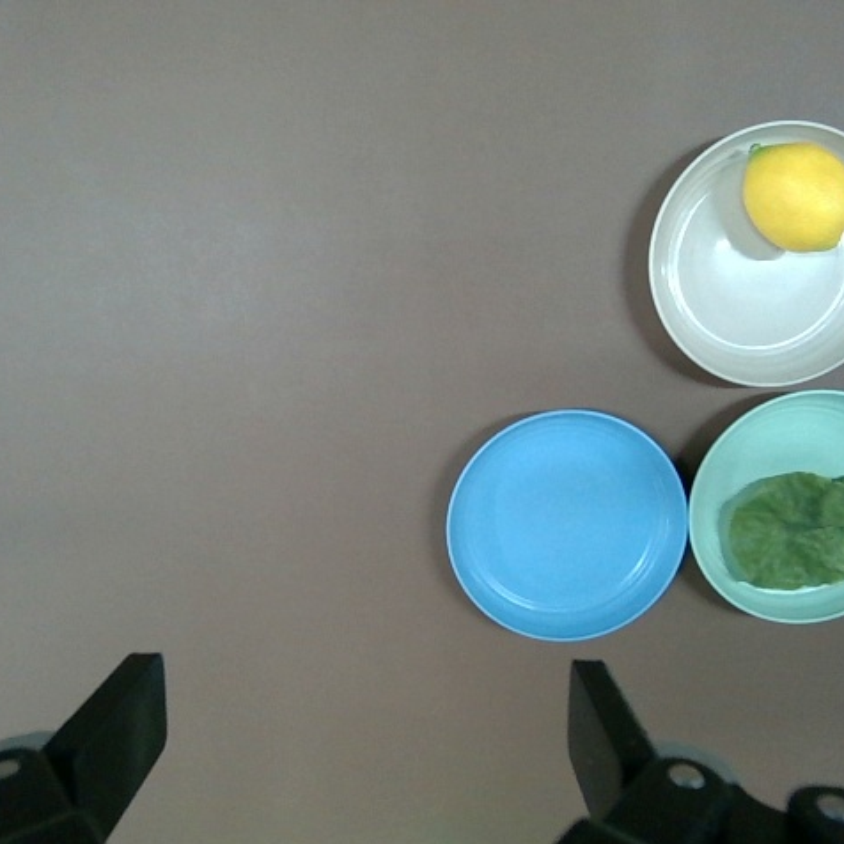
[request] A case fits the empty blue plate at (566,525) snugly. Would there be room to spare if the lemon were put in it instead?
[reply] yes
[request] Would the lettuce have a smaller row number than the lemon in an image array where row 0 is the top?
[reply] no
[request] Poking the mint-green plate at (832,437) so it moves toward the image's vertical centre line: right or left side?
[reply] right
